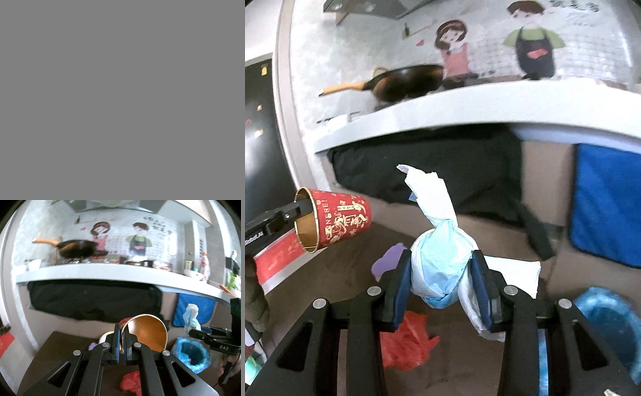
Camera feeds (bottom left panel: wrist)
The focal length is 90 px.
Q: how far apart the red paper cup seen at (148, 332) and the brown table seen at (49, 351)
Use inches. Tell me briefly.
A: It comes to 16.6 inches.
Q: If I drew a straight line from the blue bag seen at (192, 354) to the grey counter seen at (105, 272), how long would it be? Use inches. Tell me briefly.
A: ~24.6 inches
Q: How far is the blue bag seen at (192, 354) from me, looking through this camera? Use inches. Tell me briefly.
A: Around 14.1 inches.
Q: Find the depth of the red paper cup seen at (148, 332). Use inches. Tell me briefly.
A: Looks like 5.3 inches.
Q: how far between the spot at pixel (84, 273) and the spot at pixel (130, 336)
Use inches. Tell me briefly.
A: I'd say 10.9 inches.
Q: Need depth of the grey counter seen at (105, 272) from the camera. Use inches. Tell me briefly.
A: The depth is 11.6 inches.
